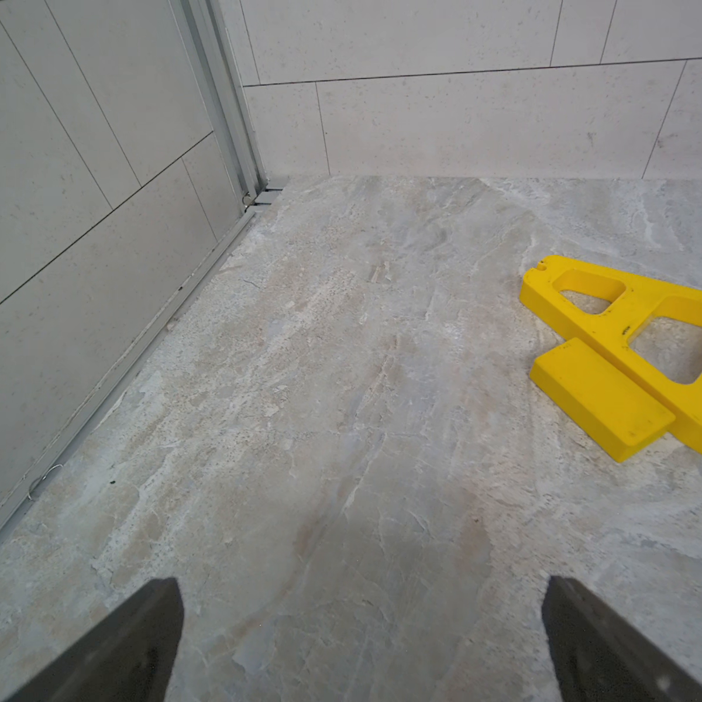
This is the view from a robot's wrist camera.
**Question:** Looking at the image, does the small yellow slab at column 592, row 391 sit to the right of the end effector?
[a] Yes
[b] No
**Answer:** a

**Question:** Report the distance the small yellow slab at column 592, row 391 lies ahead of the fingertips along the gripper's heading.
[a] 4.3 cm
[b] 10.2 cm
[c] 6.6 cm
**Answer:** b

